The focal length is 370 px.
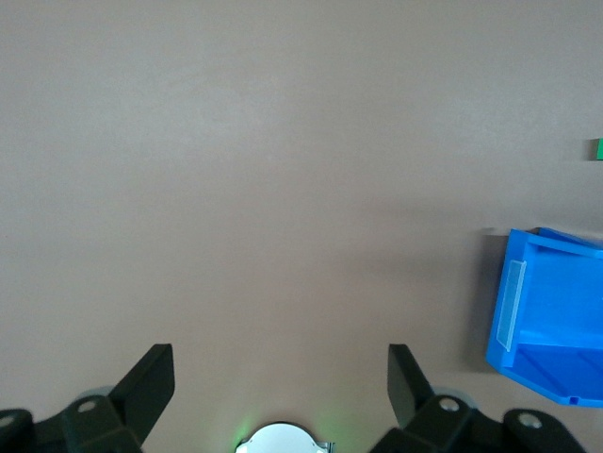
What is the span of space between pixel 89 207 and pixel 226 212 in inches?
9.98

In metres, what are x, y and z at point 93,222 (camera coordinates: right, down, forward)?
(-0.386, -0.015, 0.665)

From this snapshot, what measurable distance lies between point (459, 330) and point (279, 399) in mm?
373

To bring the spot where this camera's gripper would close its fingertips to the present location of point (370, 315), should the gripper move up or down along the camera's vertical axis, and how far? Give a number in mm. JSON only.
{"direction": "down", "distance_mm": 96}

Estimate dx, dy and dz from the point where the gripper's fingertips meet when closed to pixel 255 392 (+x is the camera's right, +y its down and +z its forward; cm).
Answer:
(-8.6, 25.8, 55.7)

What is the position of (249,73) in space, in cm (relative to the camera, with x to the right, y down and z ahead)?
(-9.1, -26.0, 60.1)

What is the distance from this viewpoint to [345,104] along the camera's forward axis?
60.5 cm

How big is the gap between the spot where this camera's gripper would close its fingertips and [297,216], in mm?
490

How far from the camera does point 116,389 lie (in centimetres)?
11.6

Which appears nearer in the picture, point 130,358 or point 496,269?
point 496,269

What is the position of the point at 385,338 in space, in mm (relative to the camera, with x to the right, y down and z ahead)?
(154, 203, 687)

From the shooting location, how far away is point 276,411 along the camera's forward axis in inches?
28.69

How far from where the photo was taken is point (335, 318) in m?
0.68

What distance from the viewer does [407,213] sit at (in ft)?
2.09

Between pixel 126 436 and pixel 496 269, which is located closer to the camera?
pixel 126 436

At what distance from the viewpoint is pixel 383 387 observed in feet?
2.32

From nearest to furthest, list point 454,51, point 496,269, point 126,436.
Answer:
point 126,436 → point 454,51 → point 496,269

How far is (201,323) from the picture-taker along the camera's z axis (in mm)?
696

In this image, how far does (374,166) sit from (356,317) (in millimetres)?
278

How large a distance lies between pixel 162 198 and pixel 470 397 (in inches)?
27.31

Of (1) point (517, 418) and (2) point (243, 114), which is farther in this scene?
(2) point (243, 114)

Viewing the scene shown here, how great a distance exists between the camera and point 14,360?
0.73 meters

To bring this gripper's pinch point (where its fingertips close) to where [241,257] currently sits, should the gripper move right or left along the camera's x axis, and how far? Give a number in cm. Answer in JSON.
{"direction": "left", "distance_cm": 10.3}

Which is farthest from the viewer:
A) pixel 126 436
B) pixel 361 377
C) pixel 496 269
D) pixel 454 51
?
pixel 361 377

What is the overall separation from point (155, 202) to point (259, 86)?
27.3 centimetres

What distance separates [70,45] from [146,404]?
2.271ft

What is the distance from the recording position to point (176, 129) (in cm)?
62.5
